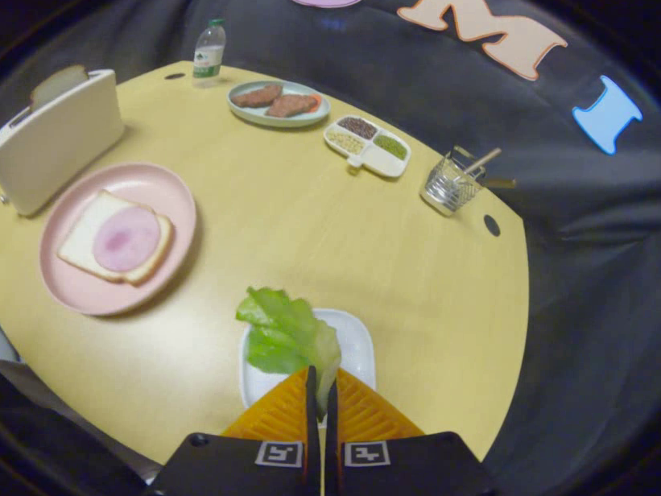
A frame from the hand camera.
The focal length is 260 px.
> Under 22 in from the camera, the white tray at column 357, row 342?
yes
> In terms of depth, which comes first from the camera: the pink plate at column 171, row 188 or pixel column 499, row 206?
the pink plate at column 171, row 188
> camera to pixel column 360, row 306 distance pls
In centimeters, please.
approx. 29.4 cm
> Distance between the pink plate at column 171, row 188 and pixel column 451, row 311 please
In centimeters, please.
approx. 41.1 cm
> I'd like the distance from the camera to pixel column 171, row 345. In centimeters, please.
approx. 20.3 cm
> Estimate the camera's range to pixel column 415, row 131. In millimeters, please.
approx. 647 mm
